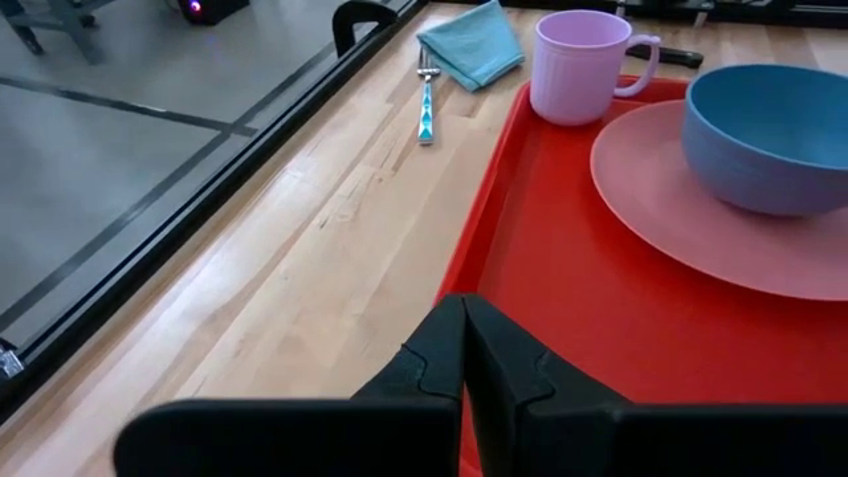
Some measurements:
- Assuming camera axes x right, y down, z forward, what's the position vector of the pink mug with respect to the gripper fingertips, in centimeters?
= (13.3, -16.8, 31.0)
